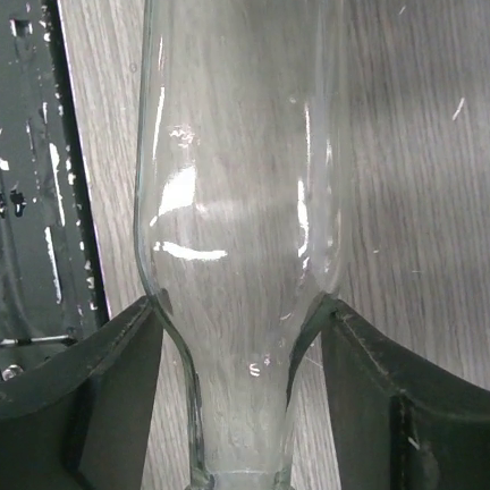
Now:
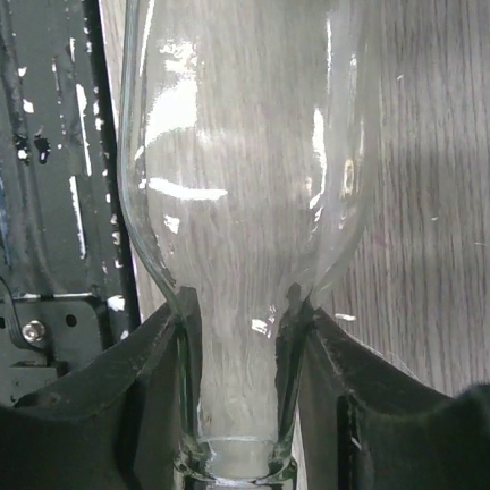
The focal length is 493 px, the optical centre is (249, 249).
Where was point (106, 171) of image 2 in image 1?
[79, 221]
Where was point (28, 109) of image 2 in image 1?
[4, 167]
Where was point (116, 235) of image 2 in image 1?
[90, 280]
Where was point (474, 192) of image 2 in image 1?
[408, 226]
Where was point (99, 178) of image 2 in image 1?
[72, 228]
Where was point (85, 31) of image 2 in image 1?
[57, 96]
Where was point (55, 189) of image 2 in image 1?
[30, 240]
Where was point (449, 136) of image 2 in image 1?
[383, 180]
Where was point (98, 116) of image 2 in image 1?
[70, 171]
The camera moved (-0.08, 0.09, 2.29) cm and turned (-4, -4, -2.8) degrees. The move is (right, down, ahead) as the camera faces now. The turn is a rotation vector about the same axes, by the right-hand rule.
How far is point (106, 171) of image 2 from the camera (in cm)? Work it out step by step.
Same point in image 1: (79, 221)
Lens distortion: small
Corrected for the turn = (79, 221) rotated by (4, 4, 2.8) degrees = (118, 180)
Parallax in x = 118 - 106 = 12 px
Pixels from centre = 118 - 249 = -131 px
Depth = (focal length × move right - pixels from centre × move ahead) / parallax = (493 × (-0.08) - (-131) × 2.29) / 12 = (-39.44 - (-299.99)) / 12 = 260.55 / 12 = 21.7 cm
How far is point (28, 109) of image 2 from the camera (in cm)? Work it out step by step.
Same point in image 1: (4, 167)
Lens distortion: small
Corrected for the turn = (4, 167) rotated by (4, 4, 2.8) degrees = (47, 123)
Parallax in x = 47 - 28 = 19 px
Pixels from centre = 47 - 249 = -202 px
Depth = (focal length × move right - pixels from centre × move ahead) / parallax = (493 × (-0.08) - (-202) × 2.29) / 19 = (-39.44 - (-462.58)) / 19 = 423.14 / 19 = 22.3 cm
